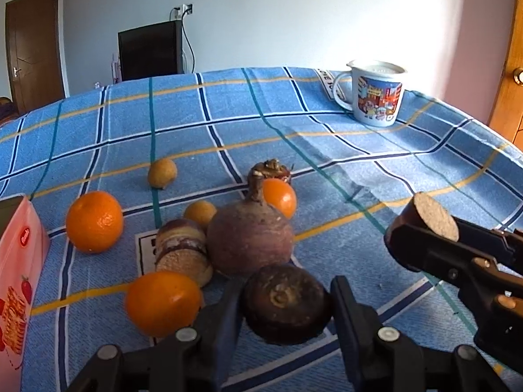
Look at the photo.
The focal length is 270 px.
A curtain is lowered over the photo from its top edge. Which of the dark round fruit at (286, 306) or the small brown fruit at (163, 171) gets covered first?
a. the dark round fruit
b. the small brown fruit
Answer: b
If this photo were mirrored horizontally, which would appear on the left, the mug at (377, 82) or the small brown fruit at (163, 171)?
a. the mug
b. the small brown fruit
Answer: a
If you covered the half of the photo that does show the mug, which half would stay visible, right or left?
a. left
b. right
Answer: a
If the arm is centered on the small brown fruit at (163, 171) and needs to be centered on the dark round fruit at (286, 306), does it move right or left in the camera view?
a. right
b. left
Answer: a
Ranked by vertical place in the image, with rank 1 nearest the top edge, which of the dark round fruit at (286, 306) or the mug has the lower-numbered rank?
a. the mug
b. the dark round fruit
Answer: a
